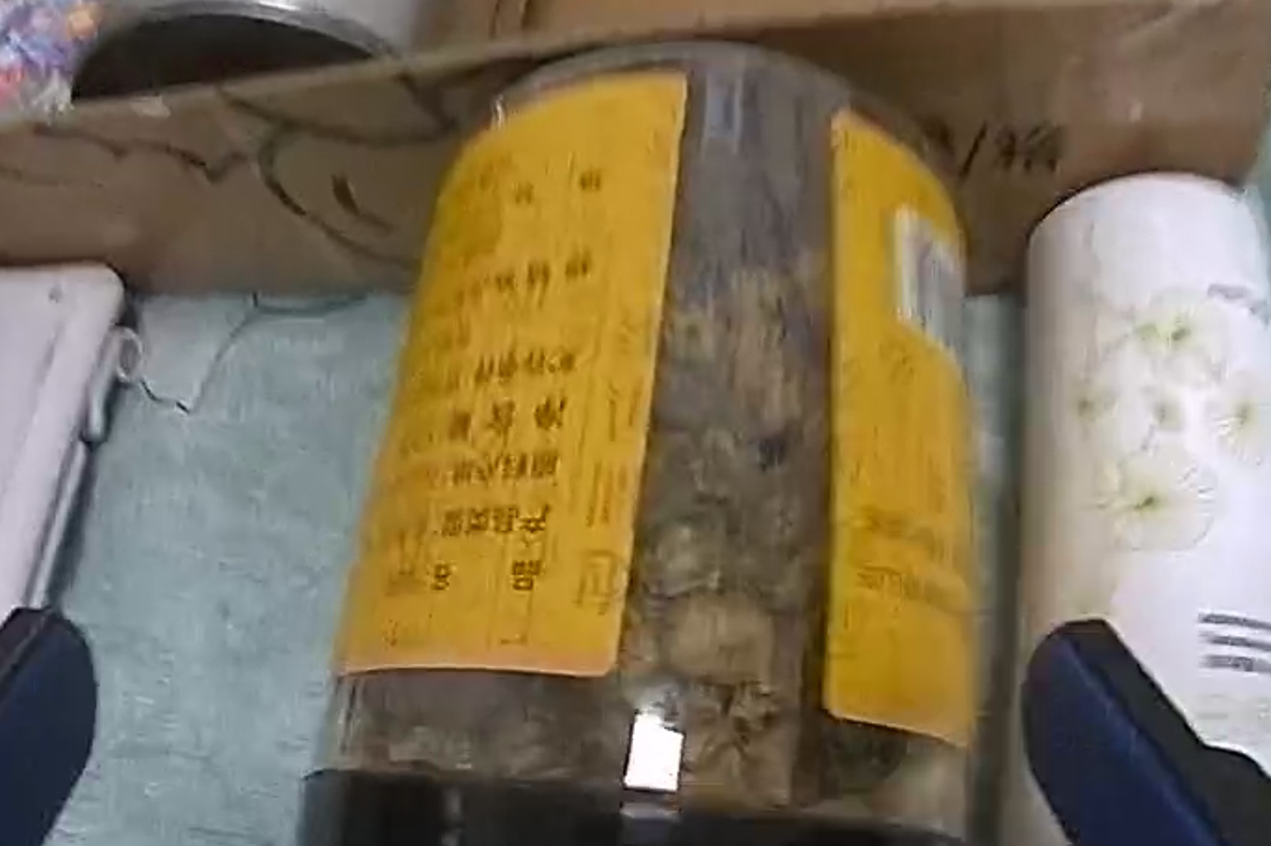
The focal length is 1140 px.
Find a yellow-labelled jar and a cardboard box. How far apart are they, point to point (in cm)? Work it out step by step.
Yellow-labelled jar: pixel (655, 466), depth ≈ 11.2 cm
Cardboard box: pixel (1193, 13), depth ≈ 12.7 cm
Gap in the image plane ≈ 8.9 cm
Depth gap = 12.7 − 11.2 = 1.5 cm
Straight-line distance = √(gap in the image plane² + depth gap²) = √(8.9² + 1.5²) = 9.0 cm
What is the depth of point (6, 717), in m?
0.084
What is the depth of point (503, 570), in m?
0.110
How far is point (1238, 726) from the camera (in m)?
0.107
